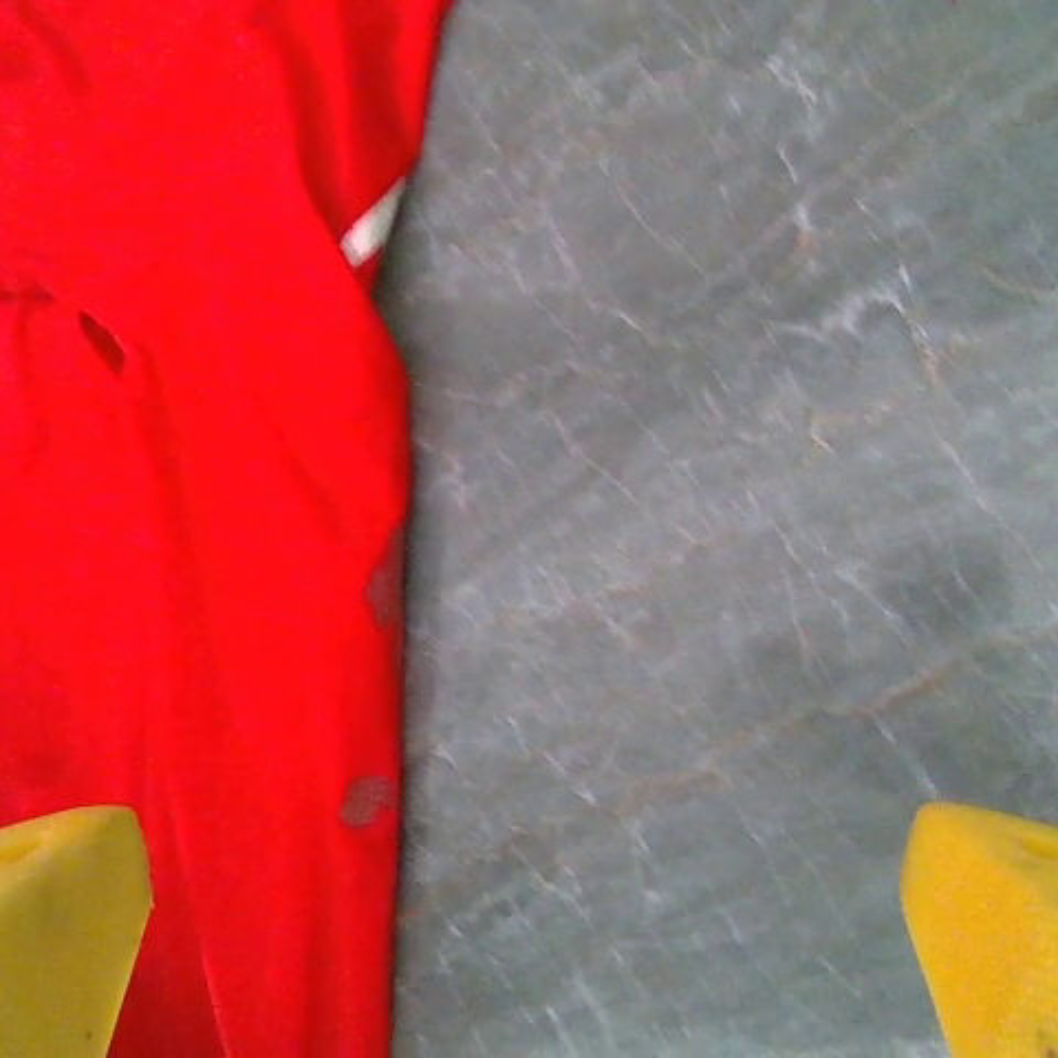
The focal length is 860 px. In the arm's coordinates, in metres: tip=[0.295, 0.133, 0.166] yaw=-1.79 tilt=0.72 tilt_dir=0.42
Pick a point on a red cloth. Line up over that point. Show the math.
Red cloth: pixel (181, 497)
Spot straight below the gripper: (785, 708)
Gap right in the picture ≈ -0.199 m
Gap up in the picture ≈ 0.066 m
Picture right, in the arm's axes = (cos(yaw), sin(yaw)) = (cos(-1.79), sin(-1.79)) = (-0.217, -0.976)
Picture up, in the arm's axes = (-sin(yaw), cos(yaw)) = (0.976, -0.217)
Move = gap right · picture right + gap up · picture up = -0.199 · (-0.217, -0.976) + 0.066 · (0.976, -0.217) = (0.108, 0.180) m
Target = tip + move = (0.295, 0.133) + (0.108, 0.180) = (0.403, 0.313) m
Length of the move = √(0.108² + 0.180²) = 0.210 m
Already lined up (within 0.02 m)? 0.210 ≥ 0.02, so no
